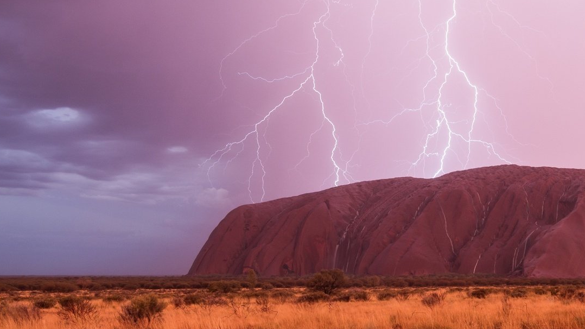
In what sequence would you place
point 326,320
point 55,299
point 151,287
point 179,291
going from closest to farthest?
point 326,320 < point 55,299 < point 179,291 < point 151,287

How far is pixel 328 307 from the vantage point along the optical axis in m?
17.9

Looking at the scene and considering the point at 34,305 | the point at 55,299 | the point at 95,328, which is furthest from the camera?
the point at 55,299

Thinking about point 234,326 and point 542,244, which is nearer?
point 234,326

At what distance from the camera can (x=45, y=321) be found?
1320 cm

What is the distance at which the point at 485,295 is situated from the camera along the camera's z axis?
2591cm

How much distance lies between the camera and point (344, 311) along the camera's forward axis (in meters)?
14.6

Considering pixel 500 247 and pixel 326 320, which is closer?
pixel 326 320

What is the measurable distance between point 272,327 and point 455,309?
5561 millimetres

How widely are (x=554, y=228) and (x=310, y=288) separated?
161 ft

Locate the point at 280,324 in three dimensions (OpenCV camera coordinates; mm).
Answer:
(-236, 3882, 12408)

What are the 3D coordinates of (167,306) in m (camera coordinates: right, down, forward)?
(-4.97, 5.84, 21.59)

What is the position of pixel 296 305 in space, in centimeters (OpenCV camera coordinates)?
(20, 539, 1944)

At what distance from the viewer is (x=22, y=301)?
27385mm

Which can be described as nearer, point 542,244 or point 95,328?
point 95,328

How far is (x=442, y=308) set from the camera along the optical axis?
15.5 m

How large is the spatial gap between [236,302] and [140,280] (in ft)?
195

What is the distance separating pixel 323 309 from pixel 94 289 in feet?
141

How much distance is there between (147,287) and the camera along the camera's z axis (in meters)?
55.6

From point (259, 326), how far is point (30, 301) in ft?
66.0

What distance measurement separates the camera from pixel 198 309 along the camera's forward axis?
19003 mm

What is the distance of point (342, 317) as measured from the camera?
39.3ft

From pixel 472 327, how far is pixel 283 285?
44692 millimetres
